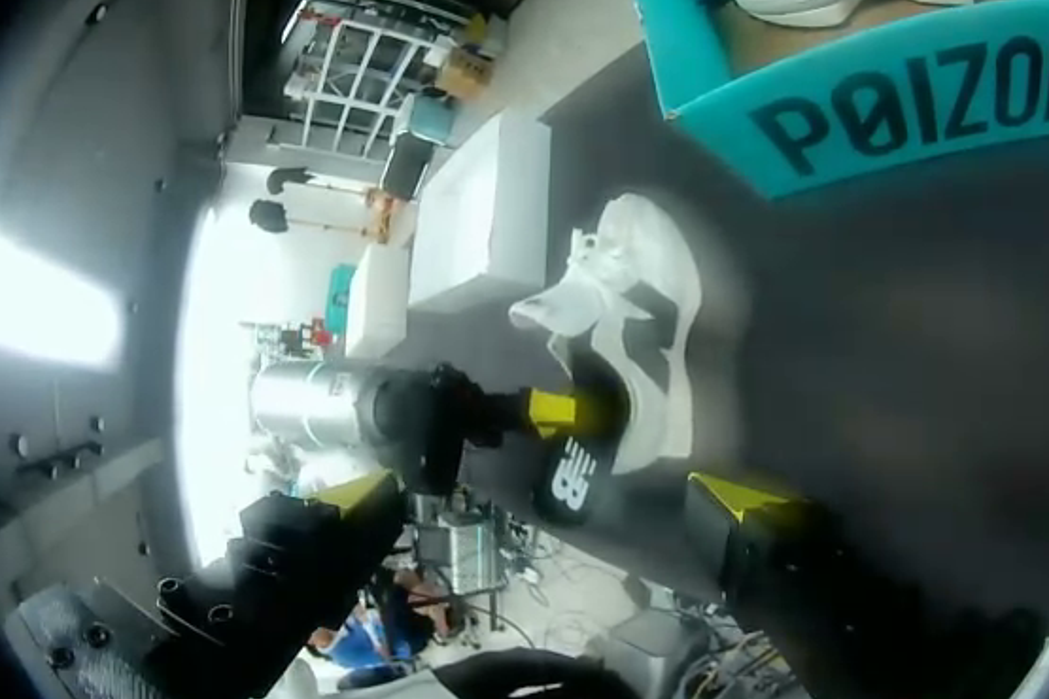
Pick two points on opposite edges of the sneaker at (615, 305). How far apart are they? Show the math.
Real size ≈ 21.7 cm
Edge pixels: (571, 239), (691, 420)
Size in pixels = √((691 - 571)² + (420 - 239)²) = 217 px
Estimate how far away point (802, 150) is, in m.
0.228
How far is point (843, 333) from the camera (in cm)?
25.6
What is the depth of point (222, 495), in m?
3.045
